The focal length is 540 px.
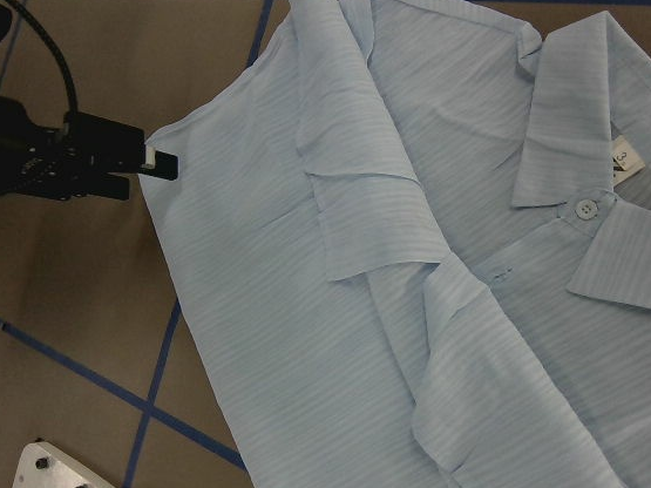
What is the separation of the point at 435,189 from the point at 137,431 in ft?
1.110

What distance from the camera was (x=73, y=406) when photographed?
536 mm

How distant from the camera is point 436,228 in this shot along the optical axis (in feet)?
1.254

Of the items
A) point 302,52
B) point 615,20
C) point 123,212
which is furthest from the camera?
point 123,212

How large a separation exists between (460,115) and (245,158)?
190mm

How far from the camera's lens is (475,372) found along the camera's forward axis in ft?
1.114

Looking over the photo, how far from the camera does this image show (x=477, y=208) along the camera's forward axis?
0.370 metres

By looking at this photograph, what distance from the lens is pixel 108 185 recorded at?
0.452m

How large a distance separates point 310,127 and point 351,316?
0.158 metres

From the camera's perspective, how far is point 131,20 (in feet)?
1.895

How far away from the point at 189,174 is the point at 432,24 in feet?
0.816

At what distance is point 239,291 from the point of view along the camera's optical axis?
1.493ft

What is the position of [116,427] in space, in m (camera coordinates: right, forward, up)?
(-0.191, 0.504, -0.168)

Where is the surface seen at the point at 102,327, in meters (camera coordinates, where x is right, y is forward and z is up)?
(-0.215, 0.531, -0.081)

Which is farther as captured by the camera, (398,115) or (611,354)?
(398,115)

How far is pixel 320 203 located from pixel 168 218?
157 mm

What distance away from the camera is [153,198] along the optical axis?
517 millimetres

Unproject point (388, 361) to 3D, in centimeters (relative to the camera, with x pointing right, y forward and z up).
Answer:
(4.6, 38.8, -8.5)

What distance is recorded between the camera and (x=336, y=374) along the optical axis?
40.6 cm

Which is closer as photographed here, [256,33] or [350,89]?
[350,89]

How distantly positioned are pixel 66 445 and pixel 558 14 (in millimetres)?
565

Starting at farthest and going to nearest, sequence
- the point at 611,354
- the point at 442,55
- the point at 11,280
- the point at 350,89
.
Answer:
the point at 11,280, the point at 350,89, the point at 442,55, the point at 611,354

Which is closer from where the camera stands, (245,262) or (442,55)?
(442,55)
